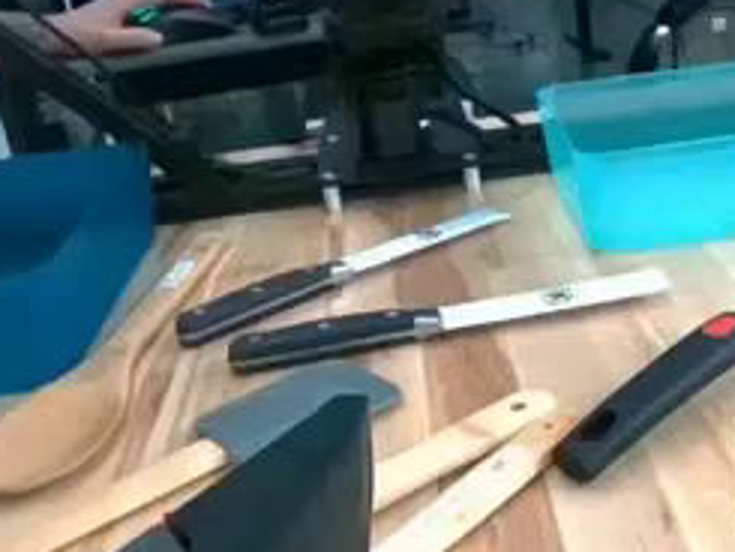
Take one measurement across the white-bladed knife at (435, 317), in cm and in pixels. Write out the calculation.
True size ≈ 24.2 cm
Edge pixels: (229, 358), (662, 273)
Size in the image = √((662 - 229)² + (358 - 273)²) = 441 px
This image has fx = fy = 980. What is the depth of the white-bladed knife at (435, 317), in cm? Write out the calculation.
Distance = focal length · true size / size in the image = 980 · 24.2 / 441 = 53.8 cm
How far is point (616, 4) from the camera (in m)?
4.03
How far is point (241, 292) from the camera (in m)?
0.57
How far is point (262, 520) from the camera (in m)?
0.07
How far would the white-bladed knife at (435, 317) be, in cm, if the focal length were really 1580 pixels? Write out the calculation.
Distance = focal length · true size / size in the image = 1580 · 24.2 / 441 = 86.7 cm
